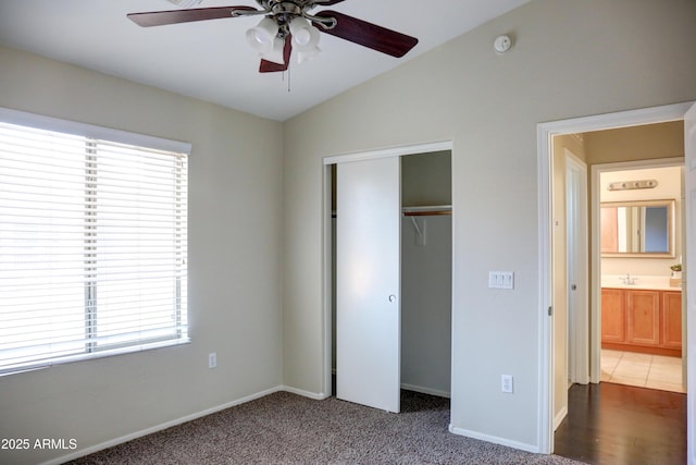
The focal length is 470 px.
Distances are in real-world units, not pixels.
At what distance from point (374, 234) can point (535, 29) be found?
6.05 ft

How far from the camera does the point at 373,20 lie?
2.92 meters

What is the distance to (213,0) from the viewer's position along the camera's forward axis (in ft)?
8.17

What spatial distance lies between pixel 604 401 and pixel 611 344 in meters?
2.16

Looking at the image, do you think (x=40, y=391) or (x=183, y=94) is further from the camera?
(x=183, y=94)

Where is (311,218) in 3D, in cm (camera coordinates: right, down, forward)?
(-32, -13, 418)

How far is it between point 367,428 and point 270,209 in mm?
2032

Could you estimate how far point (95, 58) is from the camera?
2914 mm

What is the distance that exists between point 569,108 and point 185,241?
2.83 m

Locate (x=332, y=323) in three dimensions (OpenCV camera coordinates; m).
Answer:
(-0.15, 0.90, 4.61)

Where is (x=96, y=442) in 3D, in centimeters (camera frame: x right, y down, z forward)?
(-163, 136, 304)

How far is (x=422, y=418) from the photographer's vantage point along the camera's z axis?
3.60m

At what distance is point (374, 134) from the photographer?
3793mm

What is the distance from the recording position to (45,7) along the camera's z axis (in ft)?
7.75

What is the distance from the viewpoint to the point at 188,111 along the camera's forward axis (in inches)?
144

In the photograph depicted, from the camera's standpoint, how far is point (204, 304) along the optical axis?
372 cm

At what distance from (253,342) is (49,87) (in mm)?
2442

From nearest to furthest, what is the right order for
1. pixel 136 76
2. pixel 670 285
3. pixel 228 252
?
pixel 136 76
pixel 228 252
pixel 670 285

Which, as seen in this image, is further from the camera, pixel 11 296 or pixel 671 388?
pixel 671 388

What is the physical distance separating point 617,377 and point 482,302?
257cm

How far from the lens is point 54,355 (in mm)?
2879

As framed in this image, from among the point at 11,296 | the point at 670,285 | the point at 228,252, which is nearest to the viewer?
the point at 11,296

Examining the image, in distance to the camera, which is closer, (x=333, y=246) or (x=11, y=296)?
(x=11, y=296)
